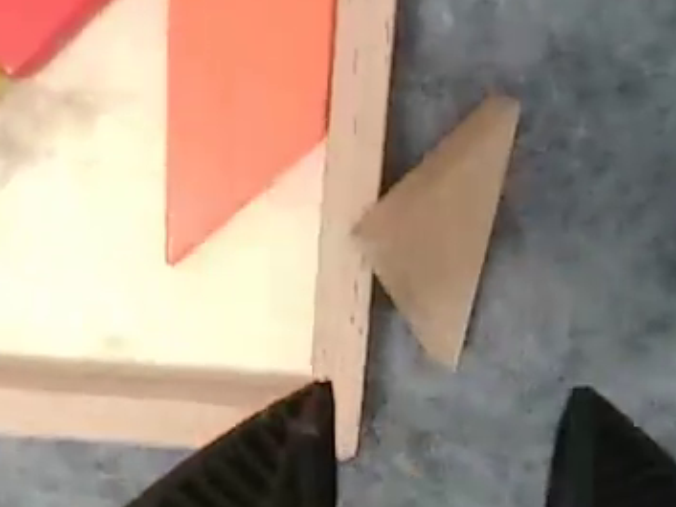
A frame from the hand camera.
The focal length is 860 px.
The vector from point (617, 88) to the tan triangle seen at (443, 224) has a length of 0.04 m.
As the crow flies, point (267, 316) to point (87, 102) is 0.05 m.
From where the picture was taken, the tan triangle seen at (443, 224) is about 0.14 m away.
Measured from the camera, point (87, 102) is 0.15 m away.
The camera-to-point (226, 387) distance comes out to 0.16 m.
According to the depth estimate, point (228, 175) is 0.14 m from the camera.
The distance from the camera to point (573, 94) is 0.14 m.
